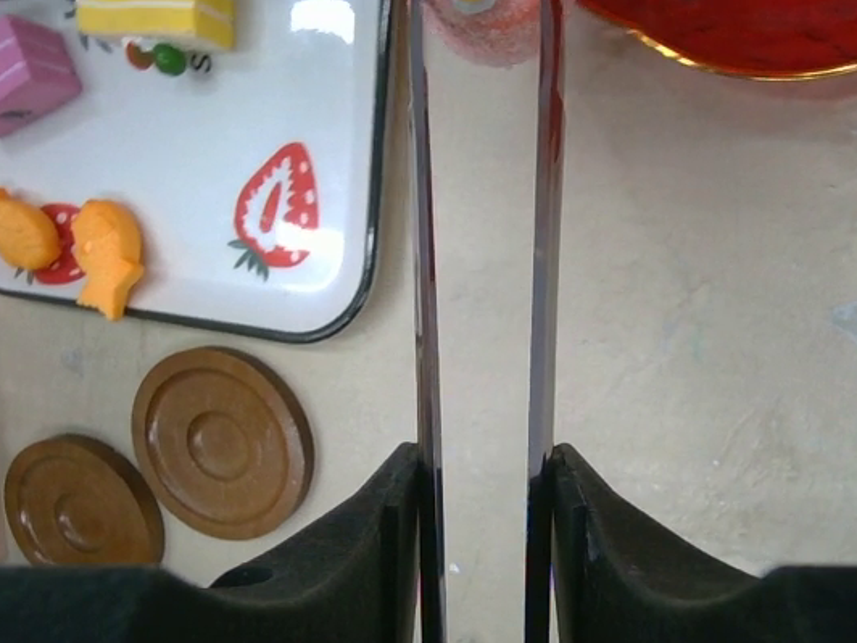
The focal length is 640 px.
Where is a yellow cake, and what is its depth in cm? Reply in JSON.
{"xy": [197, 23], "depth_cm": 27.0}
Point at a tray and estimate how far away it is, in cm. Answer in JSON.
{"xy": [268, 123], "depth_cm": 30.0}
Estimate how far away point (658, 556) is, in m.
0.082
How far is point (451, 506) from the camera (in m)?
0.327
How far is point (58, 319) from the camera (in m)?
0.364
